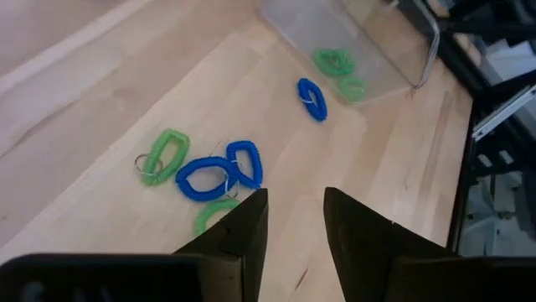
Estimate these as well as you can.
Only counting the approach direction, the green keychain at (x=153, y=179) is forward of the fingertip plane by 13.1cm.
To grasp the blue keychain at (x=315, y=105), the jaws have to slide right.
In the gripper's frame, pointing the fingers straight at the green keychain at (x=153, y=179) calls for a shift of 11.9cm to the left and 5.2cm down.
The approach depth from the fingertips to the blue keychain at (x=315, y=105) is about 27.6cm.
